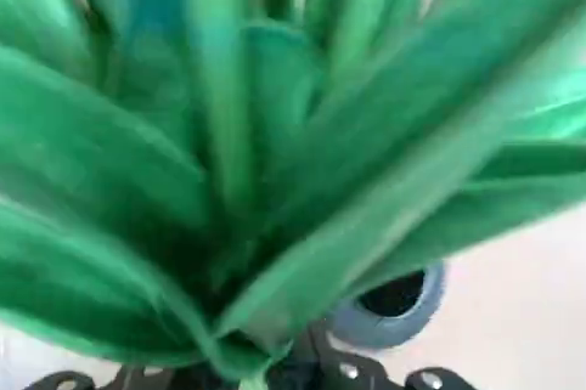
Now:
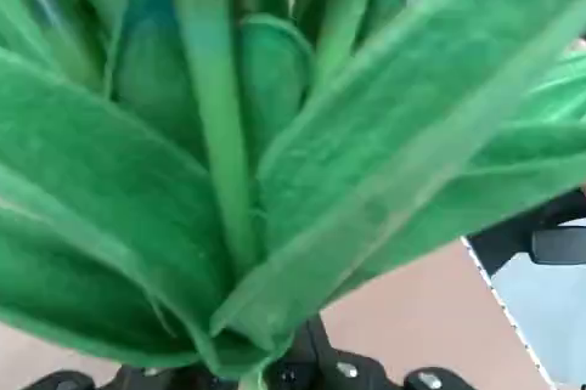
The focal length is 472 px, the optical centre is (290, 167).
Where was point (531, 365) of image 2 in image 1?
out of view
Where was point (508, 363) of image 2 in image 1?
out of view
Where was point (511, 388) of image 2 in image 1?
out of view
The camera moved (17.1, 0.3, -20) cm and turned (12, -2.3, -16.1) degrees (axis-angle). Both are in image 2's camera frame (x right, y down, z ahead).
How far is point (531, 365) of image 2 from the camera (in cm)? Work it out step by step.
In image 1: out of view, so can't triangulate
Depth ≈ 79.8 cm
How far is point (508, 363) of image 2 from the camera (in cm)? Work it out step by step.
In image 1: out of view, so can't triangulate
Depth ≈ 78.2 cm
